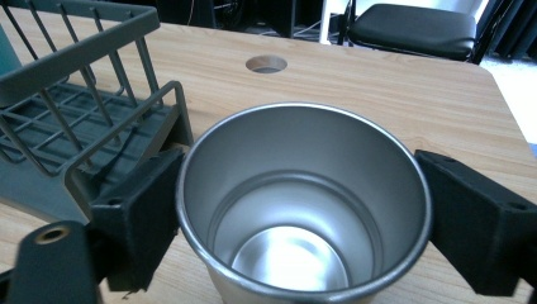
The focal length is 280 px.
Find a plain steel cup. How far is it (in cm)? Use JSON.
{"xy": [304, 207], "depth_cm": 13.0}
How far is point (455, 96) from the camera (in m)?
0.274
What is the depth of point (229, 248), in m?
0.121
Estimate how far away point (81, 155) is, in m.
0.125
